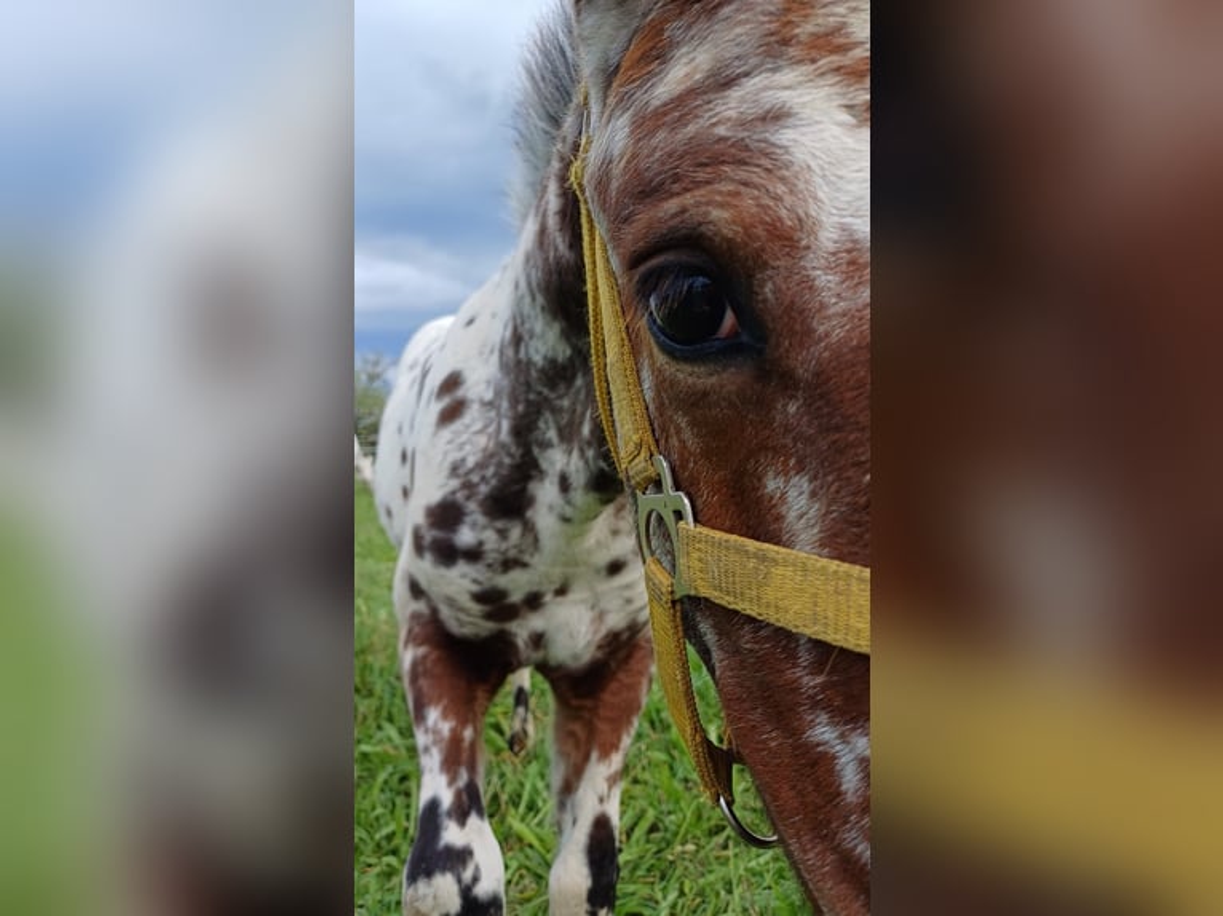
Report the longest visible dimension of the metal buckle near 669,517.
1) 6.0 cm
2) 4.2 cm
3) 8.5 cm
1
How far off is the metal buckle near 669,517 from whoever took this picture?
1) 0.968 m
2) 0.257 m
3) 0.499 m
3
